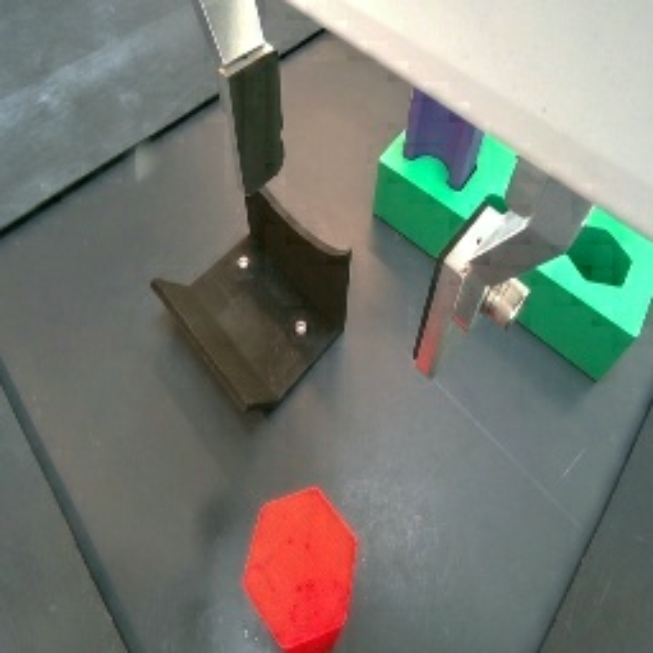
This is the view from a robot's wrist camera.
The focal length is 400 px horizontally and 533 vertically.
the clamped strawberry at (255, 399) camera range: no clamped strawberry in this image
measured depth of the spot at pixel (575, 485): 28.7 cm
the dark L-shaped fixture at (258, 315) camera depth: 34.3 cm
